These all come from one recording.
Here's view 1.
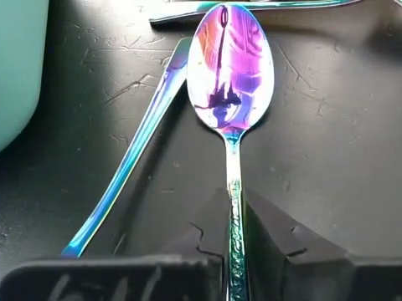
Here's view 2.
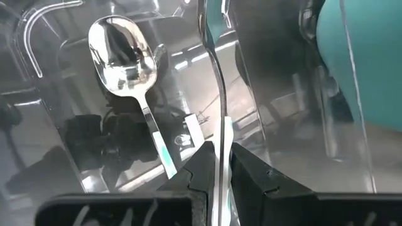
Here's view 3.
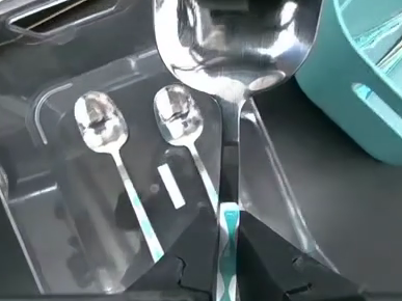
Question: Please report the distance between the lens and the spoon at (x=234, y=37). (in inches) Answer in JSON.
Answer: {"value_in": 4.4}

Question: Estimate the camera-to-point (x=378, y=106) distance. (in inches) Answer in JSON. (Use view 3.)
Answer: {"value_in": 8.9}

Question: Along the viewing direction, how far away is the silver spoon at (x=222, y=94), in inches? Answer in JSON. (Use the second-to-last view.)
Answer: {"value_in": 6.4}

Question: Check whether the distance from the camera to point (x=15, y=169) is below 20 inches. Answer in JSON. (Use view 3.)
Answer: {"value": true}

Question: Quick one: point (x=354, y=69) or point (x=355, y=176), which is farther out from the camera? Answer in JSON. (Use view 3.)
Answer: {"value": "point (x=355, y=176)"}

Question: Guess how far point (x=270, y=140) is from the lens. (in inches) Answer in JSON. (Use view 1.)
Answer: {"value_in": 4.4}

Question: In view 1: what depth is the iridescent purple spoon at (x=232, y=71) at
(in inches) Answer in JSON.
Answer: {"value_in": 4.6}

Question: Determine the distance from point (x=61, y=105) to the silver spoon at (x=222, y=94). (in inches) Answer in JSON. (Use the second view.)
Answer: {"value_in": 4.4}

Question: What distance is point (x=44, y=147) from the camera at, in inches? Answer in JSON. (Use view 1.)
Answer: {"value_in": 5.0}

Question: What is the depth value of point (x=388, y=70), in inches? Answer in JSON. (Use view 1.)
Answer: {"value_in": 4.8}

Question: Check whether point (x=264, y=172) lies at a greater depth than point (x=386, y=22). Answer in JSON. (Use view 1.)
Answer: {"value": false}

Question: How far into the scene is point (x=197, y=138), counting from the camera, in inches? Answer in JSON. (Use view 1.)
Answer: {"value_in": 4.7}

